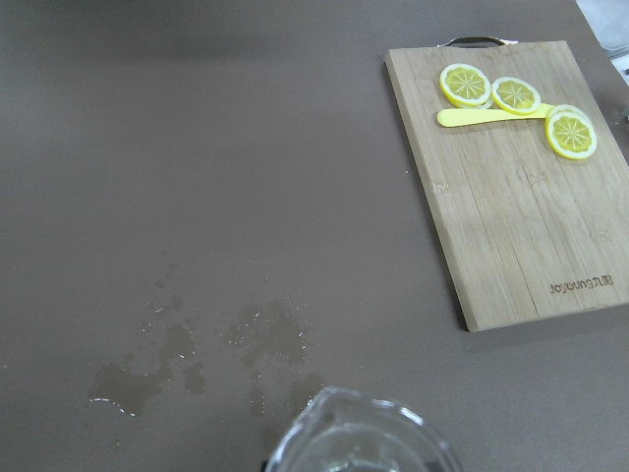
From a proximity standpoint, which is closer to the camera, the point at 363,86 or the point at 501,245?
the point at 501,245

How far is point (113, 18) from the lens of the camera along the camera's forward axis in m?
0.514

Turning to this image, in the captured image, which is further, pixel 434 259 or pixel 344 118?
pixel 344 118

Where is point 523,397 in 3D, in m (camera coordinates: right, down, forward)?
(0.186, 0.146, 0.406)

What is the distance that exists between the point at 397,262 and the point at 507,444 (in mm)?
183

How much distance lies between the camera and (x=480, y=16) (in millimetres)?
594

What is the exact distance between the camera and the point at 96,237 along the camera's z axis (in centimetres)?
41.2

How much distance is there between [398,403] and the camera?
0.390 m

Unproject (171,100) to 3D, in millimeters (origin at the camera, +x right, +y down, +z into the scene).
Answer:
(-152, -141, 481)

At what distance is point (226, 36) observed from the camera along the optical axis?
525 millimetres

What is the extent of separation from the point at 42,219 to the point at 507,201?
1.471 feet

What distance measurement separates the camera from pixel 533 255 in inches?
17.51

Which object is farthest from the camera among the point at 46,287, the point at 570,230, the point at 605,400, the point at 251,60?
the point at 251,60

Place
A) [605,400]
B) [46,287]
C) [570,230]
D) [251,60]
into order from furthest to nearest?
[251,60] → [570,230] → [605,400] → [46,287]

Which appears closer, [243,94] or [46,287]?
[46,287]

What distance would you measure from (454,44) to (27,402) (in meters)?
0.582

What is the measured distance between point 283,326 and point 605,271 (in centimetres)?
32.1

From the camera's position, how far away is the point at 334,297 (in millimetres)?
420

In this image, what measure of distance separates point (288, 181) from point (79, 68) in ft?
0.838

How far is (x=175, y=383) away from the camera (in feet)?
1.224

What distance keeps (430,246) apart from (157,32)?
38.4 centimetres

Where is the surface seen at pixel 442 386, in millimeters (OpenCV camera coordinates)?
(112, 134, 401)

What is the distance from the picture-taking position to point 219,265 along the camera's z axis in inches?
16.43
